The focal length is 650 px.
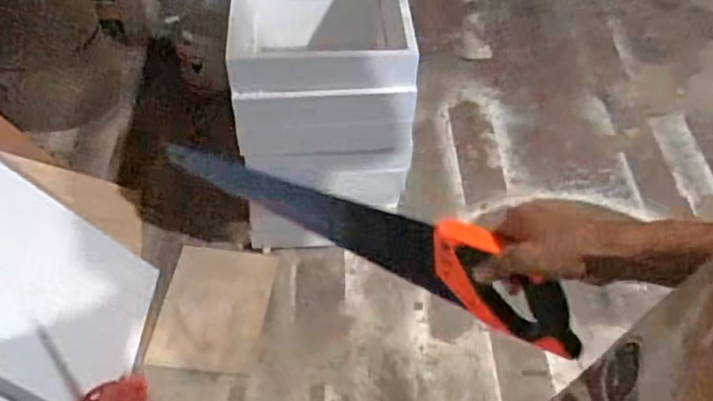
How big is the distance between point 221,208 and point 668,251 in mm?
1905

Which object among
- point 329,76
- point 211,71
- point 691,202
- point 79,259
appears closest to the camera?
point 329,76

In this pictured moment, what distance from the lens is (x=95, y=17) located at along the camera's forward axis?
2426 millimetres

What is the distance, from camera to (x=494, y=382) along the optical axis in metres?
1.50

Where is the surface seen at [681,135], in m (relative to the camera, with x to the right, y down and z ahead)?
(1.009, -0.201, 2.016)

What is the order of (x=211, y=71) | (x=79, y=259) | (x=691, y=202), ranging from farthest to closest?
(x=211, y=71), (x=691, y=202), (x=79, y=259)

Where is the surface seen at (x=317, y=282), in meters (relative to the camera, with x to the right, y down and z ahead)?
(-0.108, 0.227, 1.793)

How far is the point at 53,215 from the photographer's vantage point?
4.925 ft

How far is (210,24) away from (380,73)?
1.34m

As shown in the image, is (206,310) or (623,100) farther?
(623,100)

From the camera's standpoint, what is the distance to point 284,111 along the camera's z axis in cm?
133.4

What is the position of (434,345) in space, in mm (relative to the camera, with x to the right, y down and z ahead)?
(186, 346, 1552)

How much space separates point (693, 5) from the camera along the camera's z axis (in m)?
2.50

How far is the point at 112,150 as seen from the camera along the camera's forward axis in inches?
82.33

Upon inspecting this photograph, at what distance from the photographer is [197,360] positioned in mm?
1536

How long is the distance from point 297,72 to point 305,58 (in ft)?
0.13

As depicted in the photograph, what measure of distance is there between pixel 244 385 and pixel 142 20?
5.094ft

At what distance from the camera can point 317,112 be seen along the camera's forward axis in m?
1.34

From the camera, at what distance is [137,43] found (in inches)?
98.62

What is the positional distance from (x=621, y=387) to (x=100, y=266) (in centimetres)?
146.0

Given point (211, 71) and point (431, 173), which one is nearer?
point (431, 173)

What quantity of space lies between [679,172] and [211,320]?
1.38m

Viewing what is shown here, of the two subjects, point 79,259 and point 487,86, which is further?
point 487,86
